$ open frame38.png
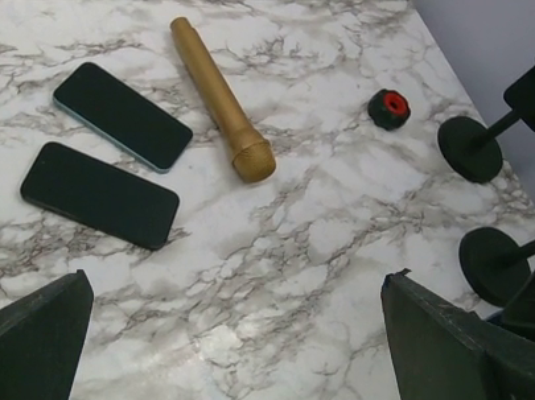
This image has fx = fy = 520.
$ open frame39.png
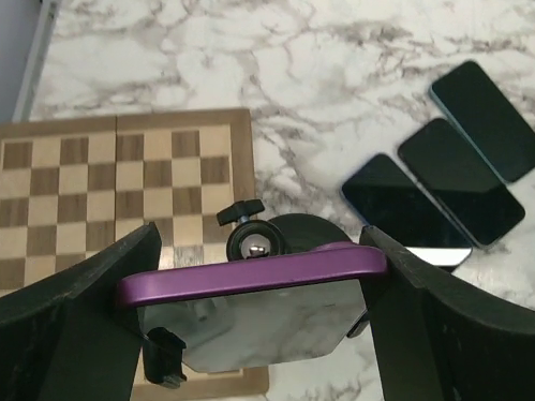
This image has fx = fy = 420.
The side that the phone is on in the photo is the right.
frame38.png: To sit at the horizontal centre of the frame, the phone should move right.
